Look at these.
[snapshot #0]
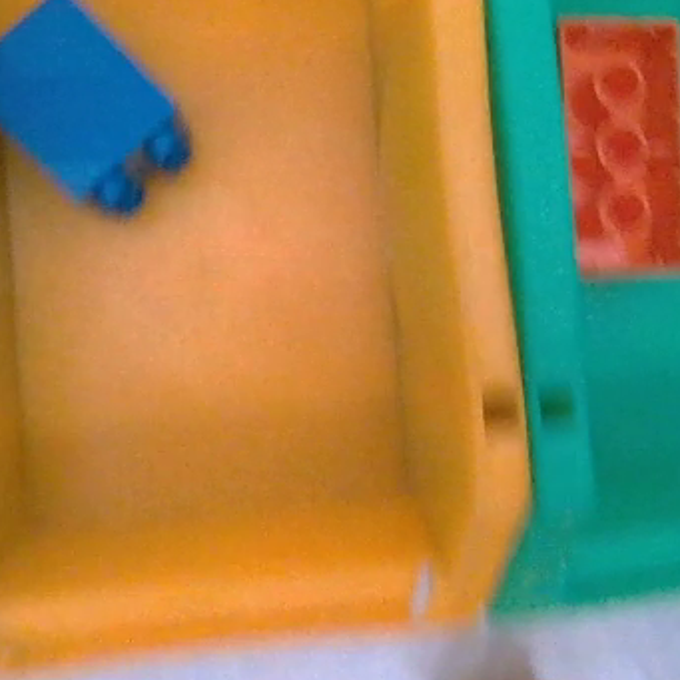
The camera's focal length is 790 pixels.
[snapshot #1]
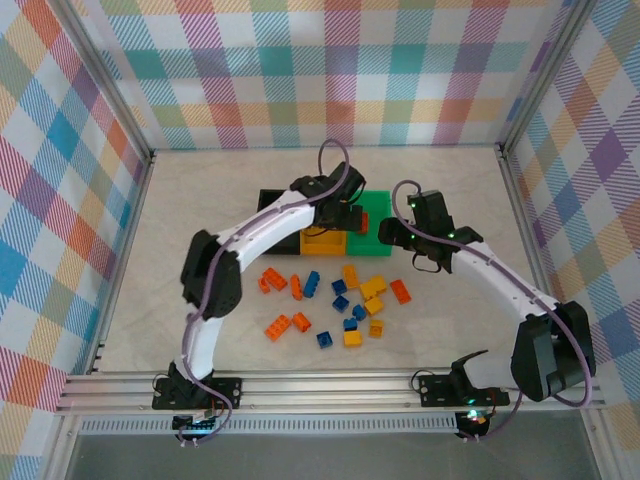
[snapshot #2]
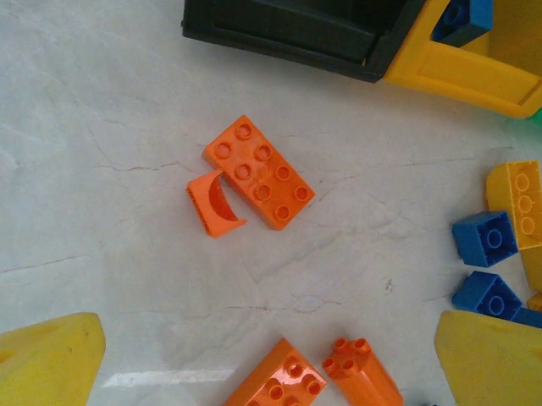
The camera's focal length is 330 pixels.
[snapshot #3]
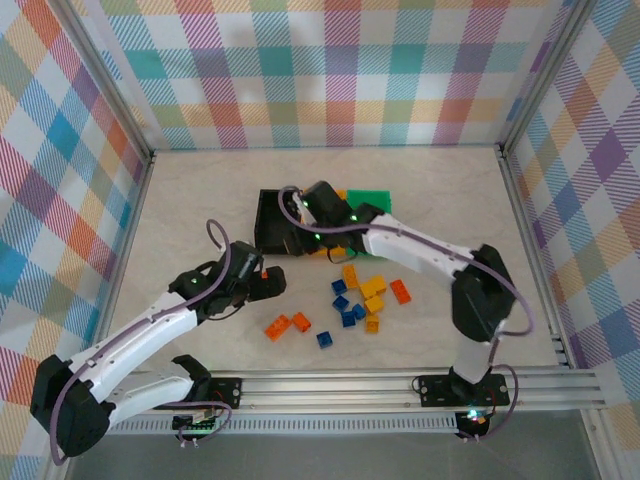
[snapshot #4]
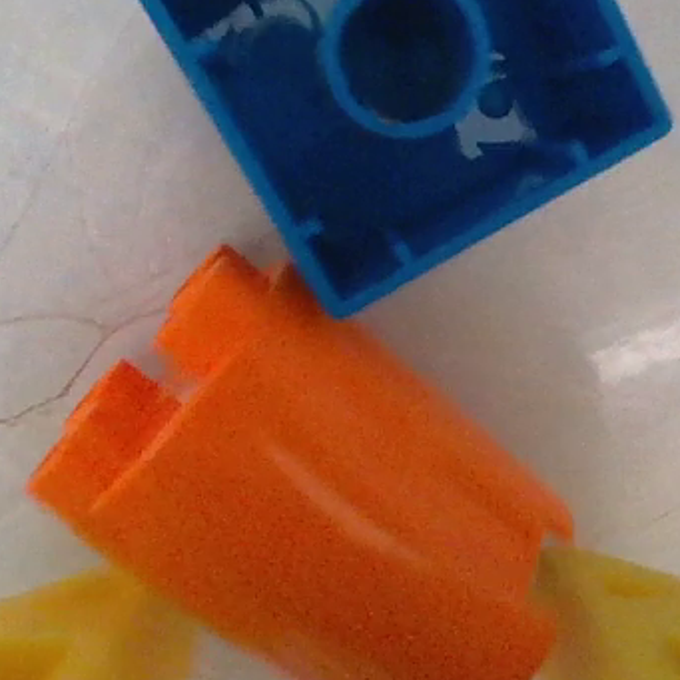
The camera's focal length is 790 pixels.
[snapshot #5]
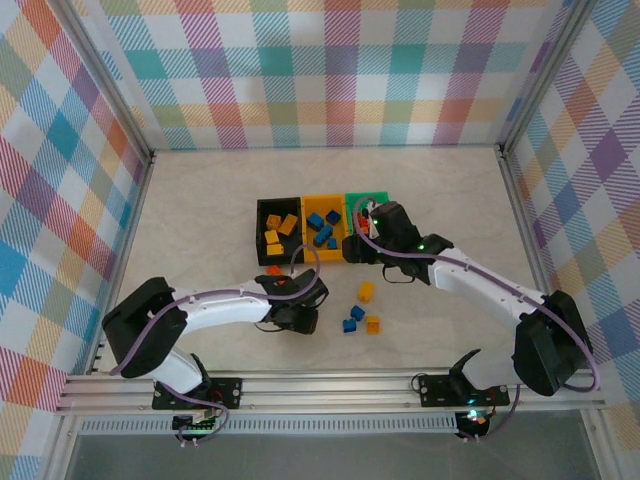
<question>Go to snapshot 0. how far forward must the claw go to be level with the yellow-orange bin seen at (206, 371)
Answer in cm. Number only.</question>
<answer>10.9</answer>
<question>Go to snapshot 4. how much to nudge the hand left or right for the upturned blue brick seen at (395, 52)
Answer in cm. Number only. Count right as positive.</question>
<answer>0.3</answer>
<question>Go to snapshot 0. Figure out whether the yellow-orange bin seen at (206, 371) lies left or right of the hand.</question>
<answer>left</answer>
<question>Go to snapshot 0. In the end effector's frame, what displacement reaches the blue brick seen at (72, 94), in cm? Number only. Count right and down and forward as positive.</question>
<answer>(-6.3, -3.6, 10.8)</answer>
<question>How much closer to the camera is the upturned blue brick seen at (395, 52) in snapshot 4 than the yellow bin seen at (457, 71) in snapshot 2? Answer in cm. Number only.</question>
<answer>12.6</answer>
